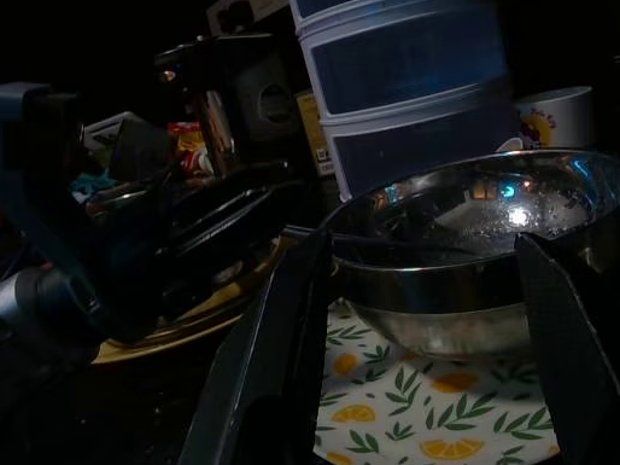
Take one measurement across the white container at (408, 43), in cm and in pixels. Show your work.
Actual span ≈ 22.2 cm
Edges: (308, 68), (497, 22)
Span in the image = √((497 − 308)² + (68 − 22)²) = 195 px
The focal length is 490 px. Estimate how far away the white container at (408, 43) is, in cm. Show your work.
Distance from the camera = focal length × actual span / span in the image = 490 × 22.2 / 195 = 55.8 cm
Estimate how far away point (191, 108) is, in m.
0.75
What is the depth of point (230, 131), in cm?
76.3
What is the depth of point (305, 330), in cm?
7.8
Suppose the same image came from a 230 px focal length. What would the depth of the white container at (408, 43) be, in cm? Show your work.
Distance from the camera = focal length × actual span / span in the image = 230 × 22.2 / 195 = 26.2 cm
